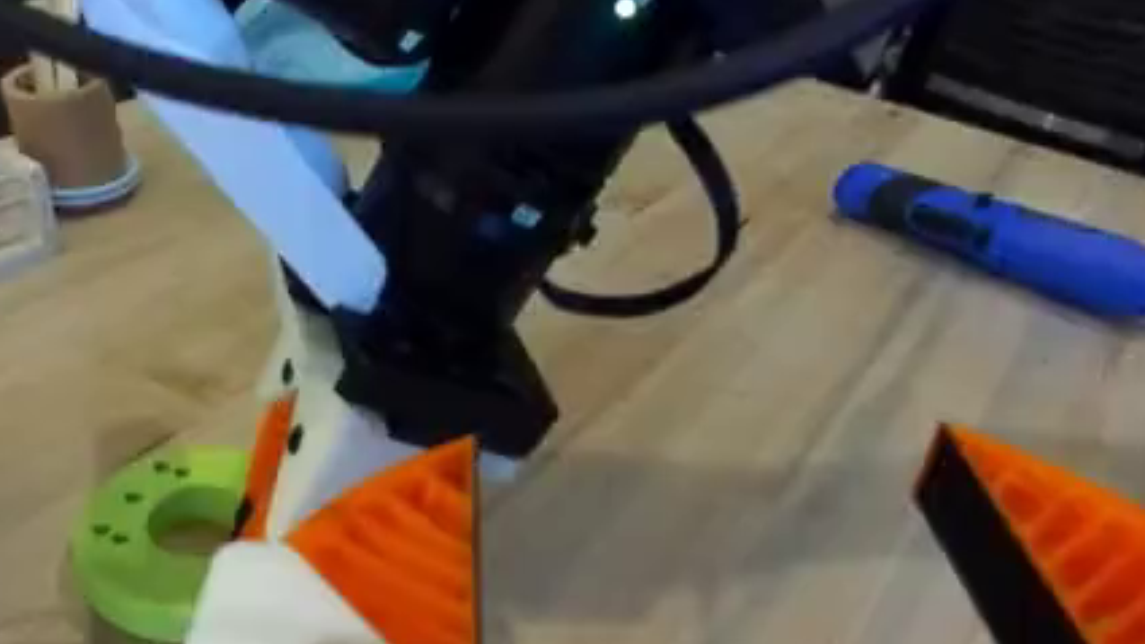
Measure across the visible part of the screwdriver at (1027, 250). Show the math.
Physical size ≈ 4.3 cm
Opposite edges: (1017, 282), (1040, 213)
Size in pixels = √((1040 - 1017)² + (282 - 213)²) = 73 px
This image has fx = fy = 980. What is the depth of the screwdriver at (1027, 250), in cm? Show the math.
Depth = focal length · physical size / size in pixels = 980 · 4.3 / 73 = 57.7 cm
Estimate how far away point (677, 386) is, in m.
0.50
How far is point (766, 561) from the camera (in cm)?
40.4
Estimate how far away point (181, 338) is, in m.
0.49
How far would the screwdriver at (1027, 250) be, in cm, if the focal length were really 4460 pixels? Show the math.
Depth = focal length · physical size / size in pixels = 4460 · 4.3 / 73 = 262.7 cm
